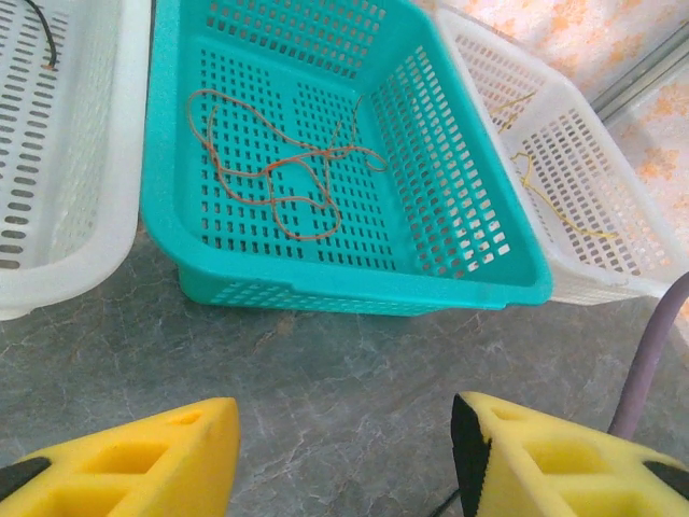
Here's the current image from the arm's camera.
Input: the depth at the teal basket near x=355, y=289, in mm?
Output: Roughly 200 millimeters.
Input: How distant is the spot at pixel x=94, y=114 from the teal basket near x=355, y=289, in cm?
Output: approx 16.2 centimeters
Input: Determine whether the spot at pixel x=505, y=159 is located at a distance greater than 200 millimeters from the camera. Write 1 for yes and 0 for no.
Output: 1
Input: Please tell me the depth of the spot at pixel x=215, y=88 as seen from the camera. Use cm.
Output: Close to 37.7 centimeters.
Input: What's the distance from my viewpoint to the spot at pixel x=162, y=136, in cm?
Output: Roughly 19.0 centimeters from the viewpoint.
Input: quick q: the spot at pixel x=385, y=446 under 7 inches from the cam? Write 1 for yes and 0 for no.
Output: 0
